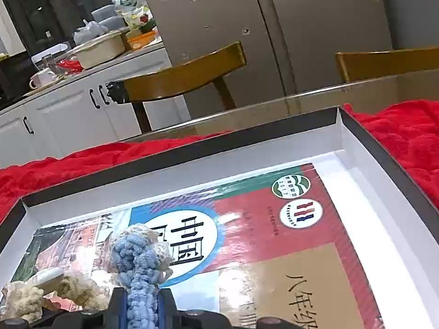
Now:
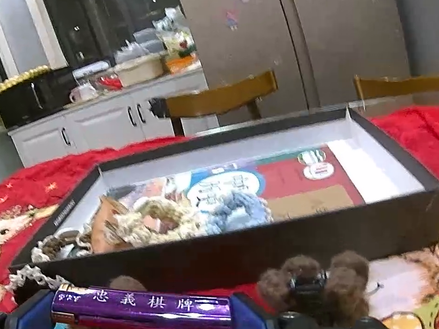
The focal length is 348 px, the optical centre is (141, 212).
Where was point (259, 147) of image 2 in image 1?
[219, 169]
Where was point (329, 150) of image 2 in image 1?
[315, 174]
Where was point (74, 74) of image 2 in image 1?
[33, 59]
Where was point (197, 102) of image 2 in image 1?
[158, 83]
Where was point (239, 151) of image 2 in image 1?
[193, 175]
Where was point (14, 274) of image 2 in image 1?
out of view
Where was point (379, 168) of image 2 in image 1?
[387, 211]
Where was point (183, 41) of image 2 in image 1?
[144, 16]
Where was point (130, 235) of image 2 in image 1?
out of view
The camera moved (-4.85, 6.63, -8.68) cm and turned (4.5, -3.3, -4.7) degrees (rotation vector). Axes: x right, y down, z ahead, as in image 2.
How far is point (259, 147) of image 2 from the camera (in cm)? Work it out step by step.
Same point in image 1: (219, 169)
Lens distortion: too large to triangulate
Depth ≈ 37.5 cm
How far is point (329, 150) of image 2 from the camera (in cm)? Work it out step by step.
Same point in image 1: (315, 174)
Lens distortion: too large to triangulate
Depth ≈ 32.4 cm
